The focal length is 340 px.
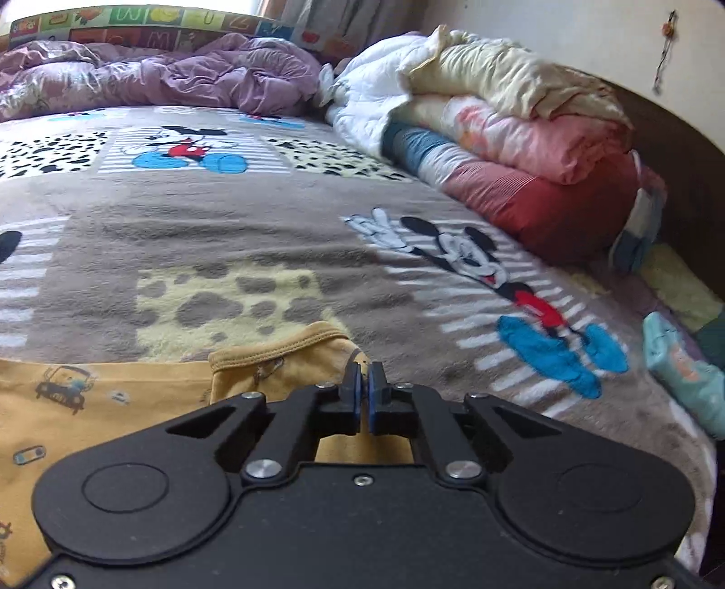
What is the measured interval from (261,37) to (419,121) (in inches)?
35.74

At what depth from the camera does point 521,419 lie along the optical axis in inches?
3.10

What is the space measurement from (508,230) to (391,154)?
1.186 feet

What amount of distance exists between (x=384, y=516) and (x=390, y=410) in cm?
4.7

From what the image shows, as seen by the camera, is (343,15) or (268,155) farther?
(343,15)

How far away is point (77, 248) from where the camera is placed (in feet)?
0.662

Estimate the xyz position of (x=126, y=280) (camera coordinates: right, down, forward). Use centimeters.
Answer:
(-17.1, -0.8, 19.9)

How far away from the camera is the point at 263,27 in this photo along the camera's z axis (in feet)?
3.628

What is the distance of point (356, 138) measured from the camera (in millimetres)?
825

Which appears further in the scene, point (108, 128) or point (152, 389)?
point (108, 128)

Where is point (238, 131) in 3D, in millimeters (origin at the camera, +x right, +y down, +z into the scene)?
(-291, -367, 678)

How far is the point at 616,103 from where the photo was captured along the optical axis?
0.591 meters

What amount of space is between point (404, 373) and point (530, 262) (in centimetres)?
39.1

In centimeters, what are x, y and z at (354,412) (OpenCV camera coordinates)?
(-0.3, 3.6, 9.6)

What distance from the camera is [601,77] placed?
79.4cm

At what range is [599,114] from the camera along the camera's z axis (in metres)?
0.525

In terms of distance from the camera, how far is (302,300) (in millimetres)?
251

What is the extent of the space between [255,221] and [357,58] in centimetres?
105.7

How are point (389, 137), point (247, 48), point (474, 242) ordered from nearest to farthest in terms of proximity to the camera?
point (474, 242), point (389, 137), point (247, 48)

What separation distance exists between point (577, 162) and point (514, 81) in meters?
0.195

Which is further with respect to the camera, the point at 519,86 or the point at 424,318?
the point at 519,86

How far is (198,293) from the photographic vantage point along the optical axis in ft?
0.716

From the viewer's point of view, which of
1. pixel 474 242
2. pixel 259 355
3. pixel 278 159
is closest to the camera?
pixel 259 355
